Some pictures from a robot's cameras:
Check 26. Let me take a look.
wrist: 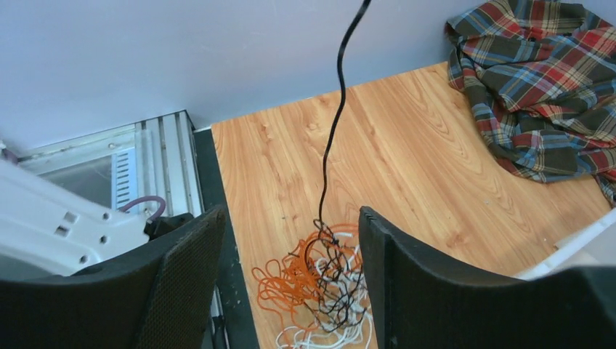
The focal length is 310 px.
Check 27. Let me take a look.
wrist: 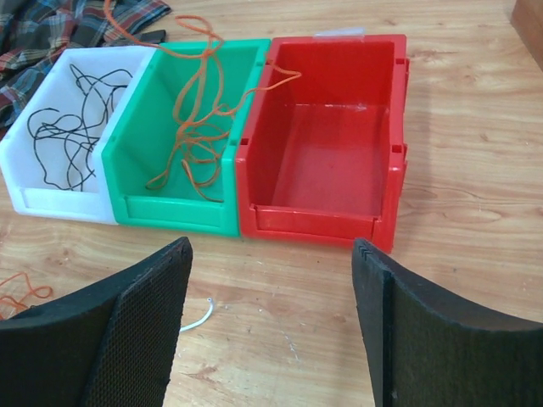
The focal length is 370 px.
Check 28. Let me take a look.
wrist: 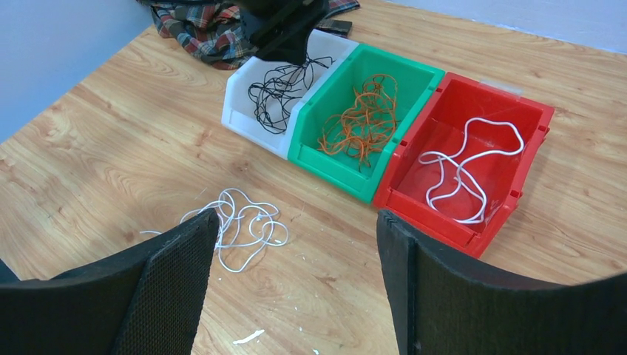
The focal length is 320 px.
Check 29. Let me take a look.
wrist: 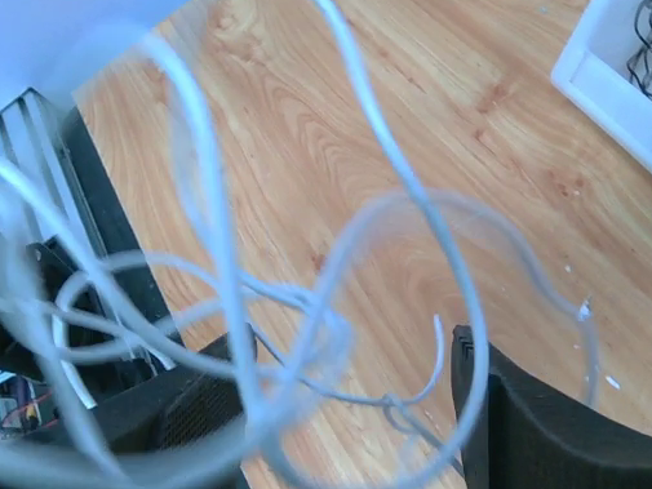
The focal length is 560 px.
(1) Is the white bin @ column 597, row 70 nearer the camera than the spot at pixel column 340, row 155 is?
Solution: Yep.
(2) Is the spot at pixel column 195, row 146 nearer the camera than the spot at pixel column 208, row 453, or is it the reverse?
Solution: The spot at pixel column 208, row 453.
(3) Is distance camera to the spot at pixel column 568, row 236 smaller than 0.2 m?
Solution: Nope.
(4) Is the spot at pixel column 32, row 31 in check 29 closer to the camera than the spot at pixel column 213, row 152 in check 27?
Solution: Nope.
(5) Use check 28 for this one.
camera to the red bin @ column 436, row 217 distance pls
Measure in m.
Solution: 0.325 m.
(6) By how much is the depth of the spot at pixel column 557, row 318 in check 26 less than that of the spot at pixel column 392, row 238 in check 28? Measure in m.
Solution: 0.082 m.
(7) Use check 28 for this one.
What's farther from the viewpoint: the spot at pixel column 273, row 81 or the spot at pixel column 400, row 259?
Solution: The spot at pixel column 273, row 81.
